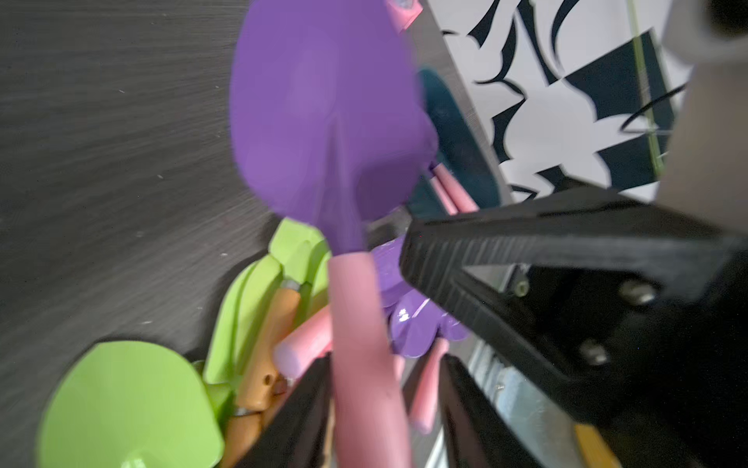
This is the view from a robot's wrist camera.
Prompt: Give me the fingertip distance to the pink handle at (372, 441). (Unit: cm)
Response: 2.2

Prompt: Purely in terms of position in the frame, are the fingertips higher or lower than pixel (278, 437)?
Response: higher

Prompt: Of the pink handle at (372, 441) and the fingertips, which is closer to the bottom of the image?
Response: the pink handle at (372, 441)

